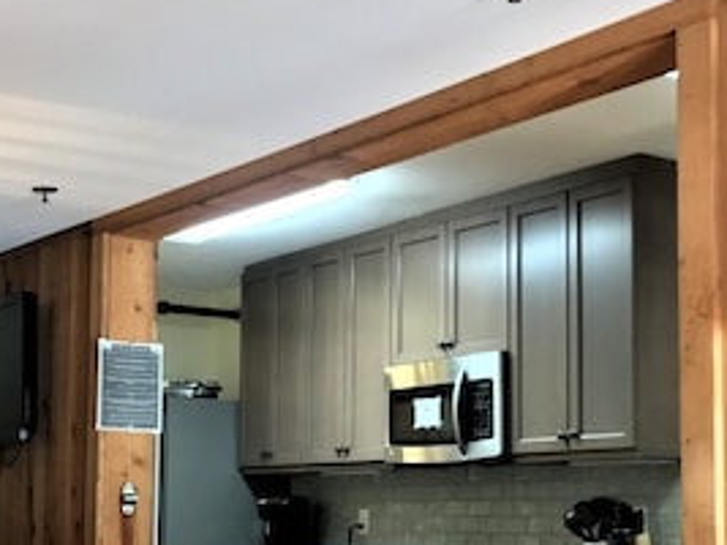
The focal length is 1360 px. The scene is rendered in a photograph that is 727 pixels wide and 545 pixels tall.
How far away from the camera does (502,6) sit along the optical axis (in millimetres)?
3021

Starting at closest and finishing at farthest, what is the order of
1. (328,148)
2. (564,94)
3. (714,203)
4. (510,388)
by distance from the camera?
(714,203) → (564,94) → (328,148) → (510,388)

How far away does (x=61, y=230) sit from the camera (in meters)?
5.35

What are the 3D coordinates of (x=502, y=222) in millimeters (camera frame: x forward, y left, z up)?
(5047, -508, 181)

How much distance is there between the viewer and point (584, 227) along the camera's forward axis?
15.4 feet

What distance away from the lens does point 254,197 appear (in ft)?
14.9

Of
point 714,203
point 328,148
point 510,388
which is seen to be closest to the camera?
point 714,203

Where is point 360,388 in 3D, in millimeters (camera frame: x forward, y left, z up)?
(5652, 11, -482)

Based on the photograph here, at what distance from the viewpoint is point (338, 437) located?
5.73 meters

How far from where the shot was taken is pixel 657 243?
453 cm

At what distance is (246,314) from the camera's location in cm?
638

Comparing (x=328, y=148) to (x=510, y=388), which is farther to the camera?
(x=510, y=388)

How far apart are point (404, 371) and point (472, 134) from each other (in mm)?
1808

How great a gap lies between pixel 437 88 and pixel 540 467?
6.79 ft

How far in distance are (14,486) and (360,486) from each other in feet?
5.05

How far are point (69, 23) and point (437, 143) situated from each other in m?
1.14

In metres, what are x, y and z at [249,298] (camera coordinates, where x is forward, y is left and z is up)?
(6.40, 0.54, -0.12)

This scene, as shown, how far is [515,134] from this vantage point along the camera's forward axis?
4.32 m

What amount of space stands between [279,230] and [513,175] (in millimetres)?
1199

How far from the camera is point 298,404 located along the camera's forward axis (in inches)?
236

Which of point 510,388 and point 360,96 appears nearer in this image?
point 360,96

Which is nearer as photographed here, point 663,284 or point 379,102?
point 379,102

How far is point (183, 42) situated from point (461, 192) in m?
2.03
